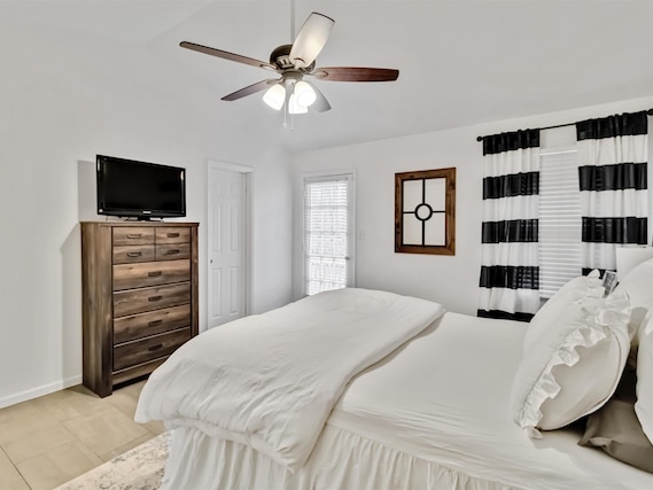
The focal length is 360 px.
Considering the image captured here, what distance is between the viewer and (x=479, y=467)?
43.6 inches

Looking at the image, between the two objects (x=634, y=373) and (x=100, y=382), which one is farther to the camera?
(x=100, y=382)

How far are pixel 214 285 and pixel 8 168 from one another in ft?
7.18

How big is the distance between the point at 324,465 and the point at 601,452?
34.5 inches

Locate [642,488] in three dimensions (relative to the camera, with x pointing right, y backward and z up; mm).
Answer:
(803, -919, -619)

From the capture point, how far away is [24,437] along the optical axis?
2279 mm

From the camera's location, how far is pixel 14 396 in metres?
2.72

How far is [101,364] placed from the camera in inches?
112

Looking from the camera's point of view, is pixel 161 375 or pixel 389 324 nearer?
pixel 161 375

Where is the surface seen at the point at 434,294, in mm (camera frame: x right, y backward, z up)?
(1218, -4050, -559)

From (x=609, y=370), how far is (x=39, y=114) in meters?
3.83

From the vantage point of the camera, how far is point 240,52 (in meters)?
3.21

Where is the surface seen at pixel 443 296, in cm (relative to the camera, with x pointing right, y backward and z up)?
(130, -399, -58)

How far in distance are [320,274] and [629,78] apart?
3649mm

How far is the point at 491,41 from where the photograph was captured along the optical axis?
2.70m

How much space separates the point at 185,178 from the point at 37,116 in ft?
4.20

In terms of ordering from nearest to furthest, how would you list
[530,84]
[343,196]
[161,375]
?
[161,375]
[530,84]
[343,196]

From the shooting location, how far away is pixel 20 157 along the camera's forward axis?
2.71m

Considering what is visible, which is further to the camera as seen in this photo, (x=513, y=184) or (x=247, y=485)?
(x=513, y=184)

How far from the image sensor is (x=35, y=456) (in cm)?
209

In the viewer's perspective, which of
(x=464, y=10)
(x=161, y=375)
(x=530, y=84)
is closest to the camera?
(x=161, y=375)

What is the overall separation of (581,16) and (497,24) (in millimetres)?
501

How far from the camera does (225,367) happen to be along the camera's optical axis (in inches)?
64.3
